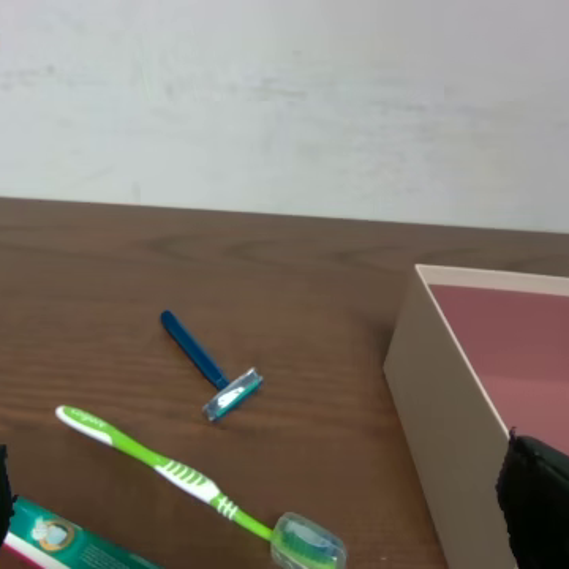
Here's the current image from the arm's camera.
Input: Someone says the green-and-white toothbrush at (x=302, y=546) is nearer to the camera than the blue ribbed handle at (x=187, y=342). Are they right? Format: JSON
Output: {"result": "yes"}
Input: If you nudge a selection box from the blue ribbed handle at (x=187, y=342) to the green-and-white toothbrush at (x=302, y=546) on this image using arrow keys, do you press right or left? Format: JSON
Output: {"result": "right"}
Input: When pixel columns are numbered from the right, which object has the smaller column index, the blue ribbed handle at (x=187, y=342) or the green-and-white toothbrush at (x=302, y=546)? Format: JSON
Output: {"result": "the green-and-white toothbrush"}
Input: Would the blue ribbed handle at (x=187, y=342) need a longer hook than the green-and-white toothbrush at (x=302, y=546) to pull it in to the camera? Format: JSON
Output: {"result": "yes"}
